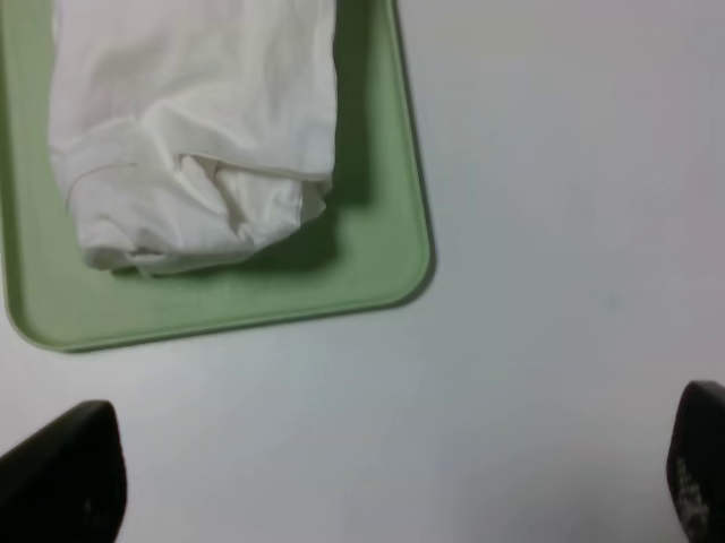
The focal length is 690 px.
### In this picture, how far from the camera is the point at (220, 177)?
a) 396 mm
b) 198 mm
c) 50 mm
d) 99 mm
a) 396 mm

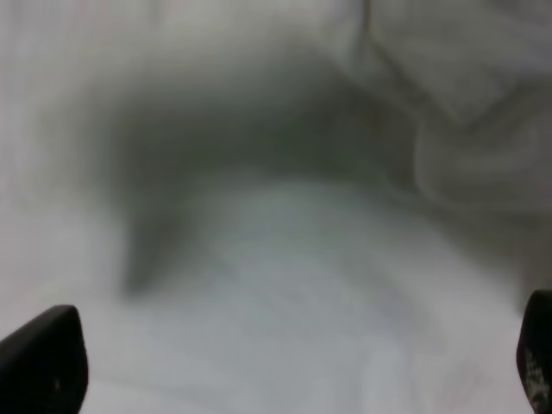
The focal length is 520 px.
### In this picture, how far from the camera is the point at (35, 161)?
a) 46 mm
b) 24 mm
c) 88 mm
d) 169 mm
d) 169 mm

